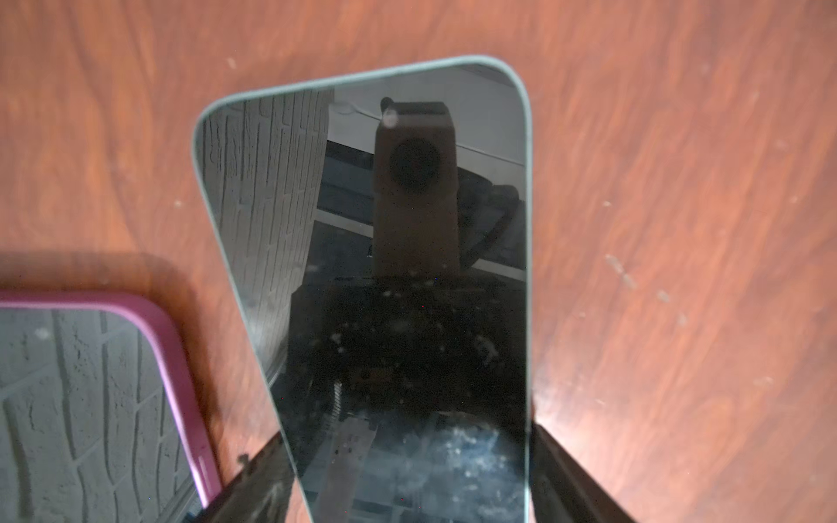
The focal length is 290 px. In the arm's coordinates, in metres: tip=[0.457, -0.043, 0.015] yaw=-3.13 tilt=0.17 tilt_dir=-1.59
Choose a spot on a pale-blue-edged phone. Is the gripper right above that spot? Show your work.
Pale-blue-edged phone: pixel (363, 254)
Where the gripper would land: (413, 434)
Gap right in the image ≈ -0.012 m
Gap up in the image ≈ 0.058 m
Image right, in the arm's axes = (cos(yaw), sin(yaw)) = (cos(-3.13), sin(-3.13)) = (-1.000, -0.012)
Image up, in the arm's axes = (-sin(yaw), cos(yaw)) = (0.012, -1.000)
Move = gap right · image right + gap up · image up = -0.012 · (-1.000, -0.012) + 0.058 · (0.012, -1.000) = (0.013, -0.058) m
Goal = tip + move = (0.457, -0.043) + (0.013, -0.058) = (0.470, -0.101) m
Length of the move = √(0.013² + (-0.058)²) = 0.059 m
Lined up (within 0.02 m)? 0.059 ≥ 0.02, so no
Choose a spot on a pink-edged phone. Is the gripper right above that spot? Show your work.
Pink-edged phone: pixel (91, 408)
Where the gripper would land: (413, 434)
Gap right in the image ≈ -0.104 m
Gap up in the image ≈ 0.009 m
Image right, in the arm's axes = (cos(yaw), sin(yaw)) = (cos(-3.13), sin(-3.13)) = (-1.000, -0.012)
Image up, in the arm's axes = (-sin(yaw), cos(yaw)) = (0.012, -1.000)
Move = gap right · image right + gap up · image up = -0.104 · (-1.000, -0.012) + 0.009 · (0.012, -1.000) = (0.104, -0.008) m
Goal = tip + move = (0.457, -0.043) + (0.104, -0.008) = (0.561, -0.051) m
Length of the move = √(0.104² + (-0.008)²) = 0.104 m
Lined up (within 0.02 m)? 0.104 ≥ 0.02, so no
